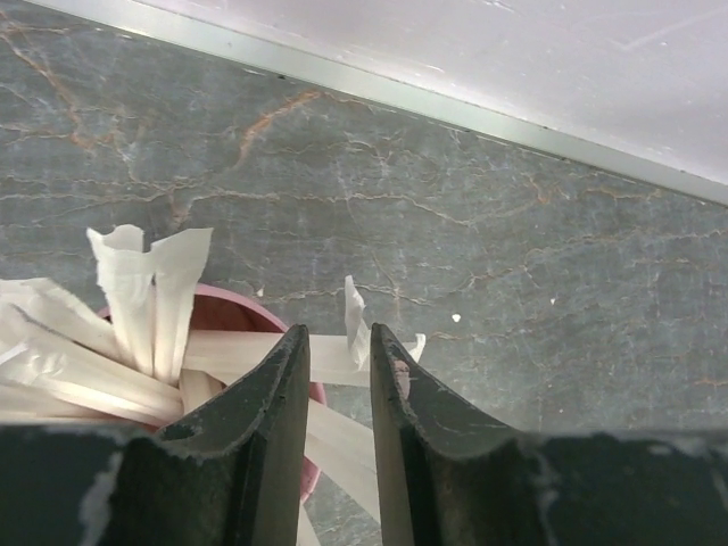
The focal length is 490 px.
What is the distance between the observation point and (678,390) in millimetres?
491

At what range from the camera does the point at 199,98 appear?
1.064 feet

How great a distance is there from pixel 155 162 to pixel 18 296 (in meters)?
0.23

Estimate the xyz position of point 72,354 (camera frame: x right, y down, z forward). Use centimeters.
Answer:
(-8.5, 2.4, 13.8)

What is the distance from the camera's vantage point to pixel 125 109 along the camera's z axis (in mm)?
307

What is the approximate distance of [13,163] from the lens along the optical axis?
284 millimetres

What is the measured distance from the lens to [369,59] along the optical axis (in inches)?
14.14

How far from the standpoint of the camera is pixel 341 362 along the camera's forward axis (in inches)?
6.53

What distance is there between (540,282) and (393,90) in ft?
0.67

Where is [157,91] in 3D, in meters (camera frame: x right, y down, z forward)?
(-0.135, -0.118, 0.315)

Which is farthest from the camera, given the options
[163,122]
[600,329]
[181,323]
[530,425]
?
[600,329]

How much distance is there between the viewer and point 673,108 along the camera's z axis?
39.1 cm

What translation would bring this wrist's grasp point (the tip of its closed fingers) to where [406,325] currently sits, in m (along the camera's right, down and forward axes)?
(0.040, 0.022, 0.231)

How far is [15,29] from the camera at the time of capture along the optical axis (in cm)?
28.5

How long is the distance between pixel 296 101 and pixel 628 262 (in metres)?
0.34

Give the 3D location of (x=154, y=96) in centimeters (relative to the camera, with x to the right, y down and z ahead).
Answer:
(-13.7, -11.5, 31.4)

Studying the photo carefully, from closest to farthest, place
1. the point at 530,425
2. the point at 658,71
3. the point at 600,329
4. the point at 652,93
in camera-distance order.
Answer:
the point at 658,71, the point at 652,93, the point at 530,425, the point at 600,329

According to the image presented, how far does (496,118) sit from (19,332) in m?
0.38

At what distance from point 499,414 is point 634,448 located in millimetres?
405

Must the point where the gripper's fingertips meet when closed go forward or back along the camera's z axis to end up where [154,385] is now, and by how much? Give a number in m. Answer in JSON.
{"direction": "forward", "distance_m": 0.053}

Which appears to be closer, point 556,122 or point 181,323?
point 181,323

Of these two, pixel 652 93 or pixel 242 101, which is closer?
pixel 242 101

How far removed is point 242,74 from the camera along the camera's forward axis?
0.34m

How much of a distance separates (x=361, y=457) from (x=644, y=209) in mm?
425

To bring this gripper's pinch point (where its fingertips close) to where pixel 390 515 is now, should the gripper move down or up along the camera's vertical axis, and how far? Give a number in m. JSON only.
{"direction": "down", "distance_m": 0.027}

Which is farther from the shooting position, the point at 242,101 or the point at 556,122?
the point at 556,122

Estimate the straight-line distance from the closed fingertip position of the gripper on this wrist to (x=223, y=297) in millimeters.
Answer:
57
